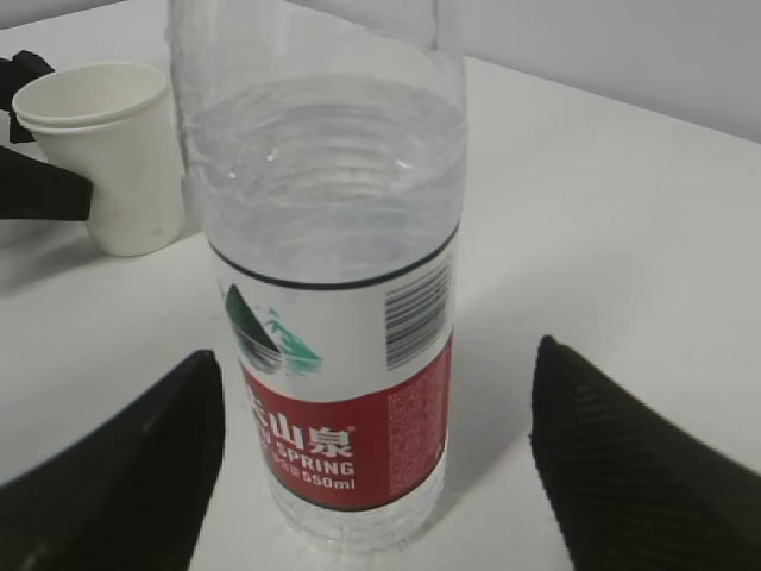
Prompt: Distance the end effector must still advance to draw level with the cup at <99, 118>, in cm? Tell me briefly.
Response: Around 19 cm forward.

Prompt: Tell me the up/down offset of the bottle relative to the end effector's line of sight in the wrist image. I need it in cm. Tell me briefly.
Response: Just 4 cm up.

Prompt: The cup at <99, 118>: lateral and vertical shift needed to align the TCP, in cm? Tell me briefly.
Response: About 13 cm to the left and 2 cm up.

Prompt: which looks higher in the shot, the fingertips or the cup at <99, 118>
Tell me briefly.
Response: The cup at <99, 118> is higher in the shot.

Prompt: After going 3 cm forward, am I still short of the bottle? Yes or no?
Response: No.

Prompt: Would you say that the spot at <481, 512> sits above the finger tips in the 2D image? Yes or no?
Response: No.

